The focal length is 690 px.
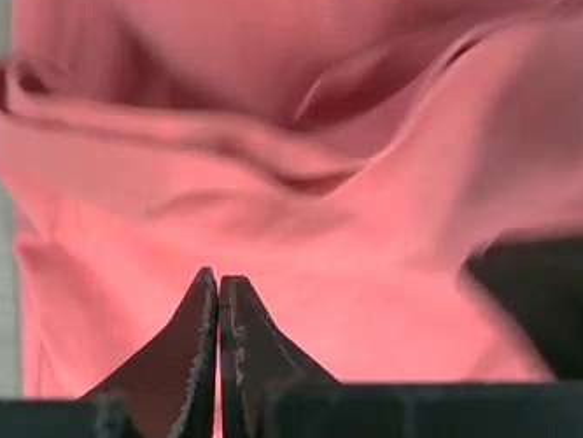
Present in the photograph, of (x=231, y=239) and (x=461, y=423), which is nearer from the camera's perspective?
(x=461, y=423)

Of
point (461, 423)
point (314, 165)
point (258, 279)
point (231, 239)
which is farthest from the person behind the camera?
point (258, 279)

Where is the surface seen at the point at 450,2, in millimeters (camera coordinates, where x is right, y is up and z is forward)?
(55, 75, 240)

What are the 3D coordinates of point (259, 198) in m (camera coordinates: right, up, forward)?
(-0.010, 0.006, 0.208)

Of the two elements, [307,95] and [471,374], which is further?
[471,374]

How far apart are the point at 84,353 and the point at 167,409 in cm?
18.5

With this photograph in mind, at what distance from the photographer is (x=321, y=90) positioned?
239 mm

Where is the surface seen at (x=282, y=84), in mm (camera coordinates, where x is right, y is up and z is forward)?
(-3, 47, 241)

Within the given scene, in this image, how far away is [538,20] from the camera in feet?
0.763

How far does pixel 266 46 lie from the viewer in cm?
23.7

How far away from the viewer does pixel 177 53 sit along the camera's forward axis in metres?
0.233

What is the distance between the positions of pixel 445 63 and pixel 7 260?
173mm

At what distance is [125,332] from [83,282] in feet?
0.078

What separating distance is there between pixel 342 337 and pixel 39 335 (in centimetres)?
11.5

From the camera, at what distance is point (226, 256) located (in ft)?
0.758

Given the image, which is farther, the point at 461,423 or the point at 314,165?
the point at 314,165

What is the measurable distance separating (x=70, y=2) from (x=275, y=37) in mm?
71

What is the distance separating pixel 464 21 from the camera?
0.237 meters

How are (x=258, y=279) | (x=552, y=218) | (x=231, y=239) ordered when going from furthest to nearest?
(x=552, y=218), (x=258, y=279), (x=231, y=239)

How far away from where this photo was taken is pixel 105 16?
0.748 feet

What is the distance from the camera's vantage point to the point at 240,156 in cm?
19.8

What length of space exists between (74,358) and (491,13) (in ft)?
0.634

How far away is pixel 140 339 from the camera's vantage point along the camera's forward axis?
251 mm
